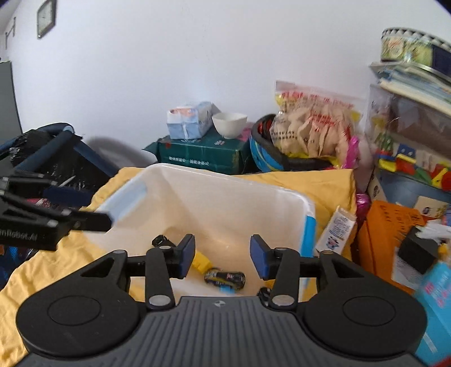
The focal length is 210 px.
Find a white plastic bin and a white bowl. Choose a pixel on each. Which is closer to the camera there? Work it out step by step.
White plastic bin: at (225, 195), depth ~ 32.6 cm
White bowl: at (230, 123), depth ~ 55.7 cm
Comparison: 32.6 < 55.7
Closer to the camera: white plastic bin
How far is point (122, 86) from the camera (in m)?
0.767
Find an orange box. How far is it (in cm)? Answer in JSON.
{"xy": [389, 234], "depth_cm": 26.3}
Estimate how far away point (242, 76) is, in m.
0.599
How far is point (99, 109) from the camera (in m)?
0.875
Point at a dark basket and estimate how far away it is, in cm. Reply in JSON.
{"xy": [51, 166], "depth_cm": 50.1}
